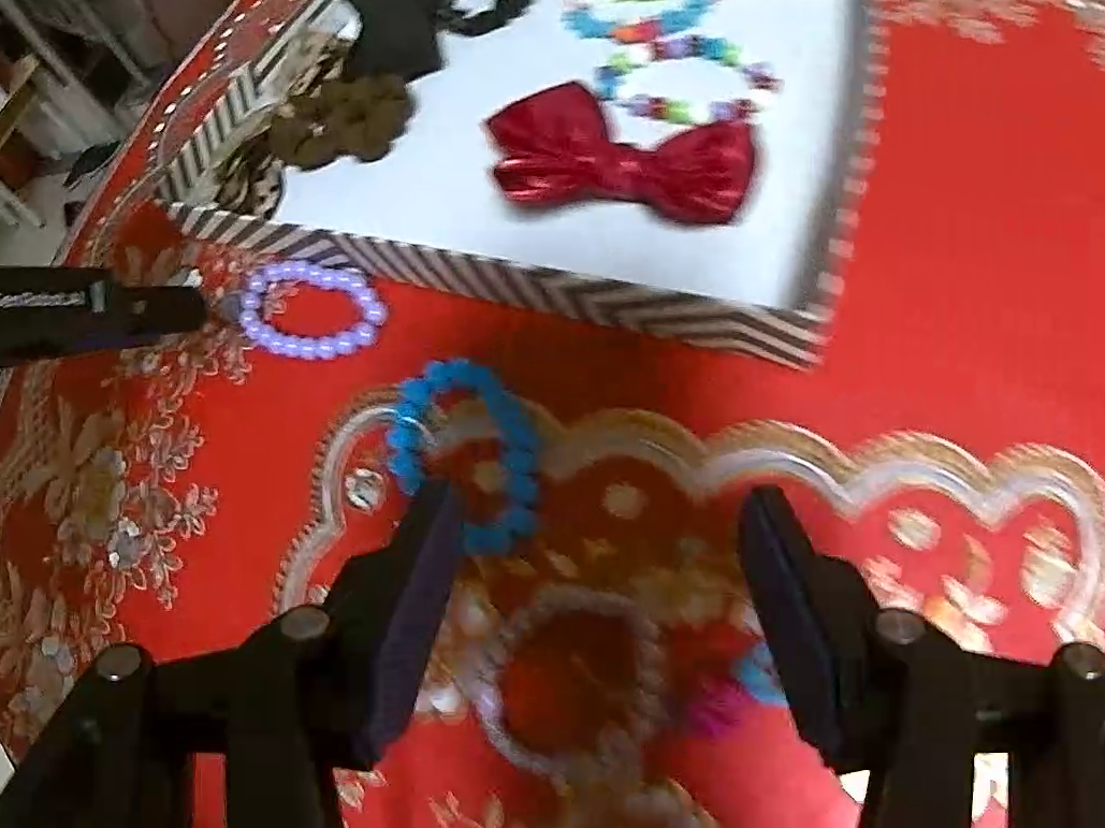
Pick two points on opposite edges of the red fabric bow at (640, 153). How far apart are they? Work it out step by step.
Physical size ≈ 10.5 cm
Endpoints: (491, 136), (754, 167)
Apparent size = √((754 - 491)² + (167 - 136)²) = 265 px
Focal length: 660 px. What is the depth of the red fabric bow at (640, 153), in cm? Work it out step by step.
Depth = focal length · physical size / apparent size = 660 · 10.5 / 265 = 26.2 cm
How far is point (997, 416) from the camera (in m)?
0.181
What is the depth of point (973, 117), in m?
0.238
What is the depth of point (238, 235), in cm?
28.0
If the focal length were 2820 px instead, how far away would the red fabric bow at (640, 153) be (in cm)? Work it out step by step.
Depth = focal length · physical size / apparent size = 2820 · 10.5 / 265 = 111.7 cm
